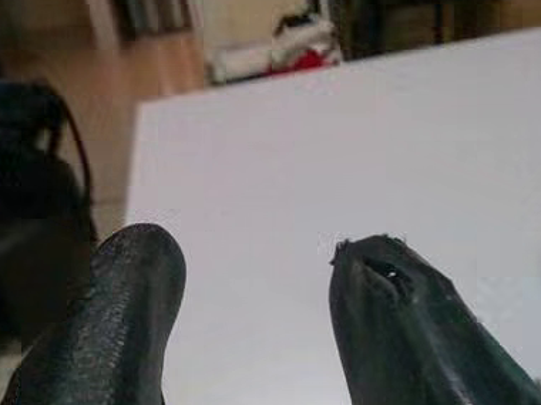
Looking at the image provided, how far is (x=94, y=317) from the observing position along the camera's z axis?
2.64 inches

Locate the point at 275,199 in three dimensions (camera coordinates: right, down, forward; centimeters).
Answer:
(0.3, -0.2, 45.4)

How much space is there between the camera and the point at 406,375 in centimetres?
7.1

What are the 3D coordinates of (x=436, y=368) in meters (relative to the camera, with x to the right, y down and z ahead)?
(0.018, 0.018, 0.066)

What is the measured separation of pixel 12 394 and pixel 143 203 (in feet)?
1.38

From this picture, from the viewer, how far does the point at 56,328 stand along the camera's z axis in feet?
0.22

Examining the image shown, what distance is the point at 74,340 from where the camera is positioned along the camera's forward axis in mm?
64

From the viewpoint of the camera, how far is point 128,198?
0.49 meters

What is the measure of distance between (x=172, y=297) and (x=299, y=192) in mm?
371

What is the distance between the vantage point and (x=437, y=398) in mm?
64

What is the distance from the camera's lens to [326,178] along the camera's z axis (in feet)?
1.56

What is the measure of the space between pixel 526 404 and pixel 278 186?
40.8 cm

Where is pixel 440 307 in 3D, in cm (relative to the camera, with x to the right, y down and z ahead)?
(2.0, 1.3, 7.3)

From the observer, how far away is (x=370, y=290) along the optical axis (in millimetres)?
83

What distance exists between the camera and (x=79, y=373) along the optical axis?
0.194 ft
